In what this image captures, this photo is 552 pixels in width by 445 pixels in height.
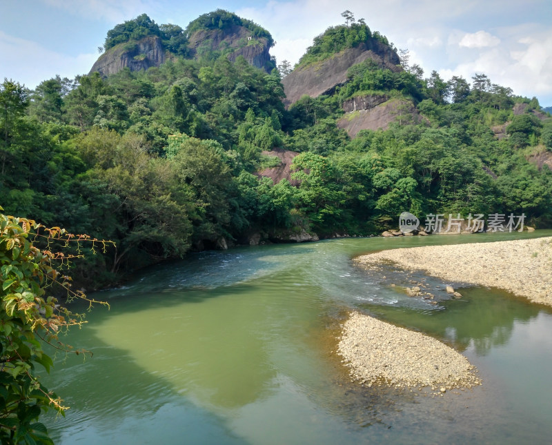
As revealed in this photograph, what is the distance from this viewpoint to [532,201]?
2057 inches

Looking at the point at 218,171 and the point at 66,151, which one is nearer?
the point at 66,151

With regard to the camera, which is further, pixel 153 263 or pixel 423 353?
pixel 153 263

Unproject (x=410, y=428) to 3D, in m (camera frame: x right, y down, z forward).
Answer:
(2.98, 4.54, 8.16)

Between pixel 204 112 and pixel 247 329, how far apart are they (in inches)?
2194

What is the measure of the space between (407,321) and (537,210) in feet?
172

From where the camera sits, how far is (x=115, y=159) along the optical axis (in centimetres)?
2238

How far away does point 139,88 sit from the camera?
192ft

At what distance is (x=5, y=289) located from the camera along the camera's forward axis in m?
3.24

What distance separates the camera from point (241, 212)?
3588 centimetres

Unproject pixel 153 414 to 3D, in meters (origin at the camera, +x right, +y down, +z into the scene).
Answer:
(-3.00, 4.69, 9.05)

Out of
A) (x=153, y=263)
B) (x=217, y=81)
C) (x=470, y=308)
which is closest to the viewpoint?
(x=470, y=308)

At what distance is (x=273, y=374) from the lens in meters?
10.8

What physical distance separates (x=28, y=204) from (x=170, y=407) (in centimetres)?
1099

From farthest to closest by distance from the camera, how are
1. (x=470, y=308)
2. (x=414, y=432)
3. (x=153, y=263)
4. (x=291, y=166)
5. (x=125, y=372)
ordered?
(x=291, y=166)
(x=153, y=263)
(x=470, y=308)
(x=125, y=372)
(x=414, y=432)

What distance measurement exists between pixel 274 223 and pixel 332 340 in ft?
88.8

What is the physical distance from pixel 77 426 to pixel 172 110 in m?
45.7

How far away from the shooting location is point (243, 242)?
3791 centimetres

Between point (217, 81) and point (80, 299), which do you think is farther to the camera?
point (217, 81)

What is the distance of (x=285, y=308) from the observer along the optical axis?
16594 mm

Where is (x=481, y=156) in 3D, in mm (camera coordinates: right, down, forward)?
(37139, -11820, 66688)

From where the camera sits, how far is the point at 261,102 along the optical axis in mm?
73125

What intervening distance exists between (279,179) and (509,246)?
92.5 ft
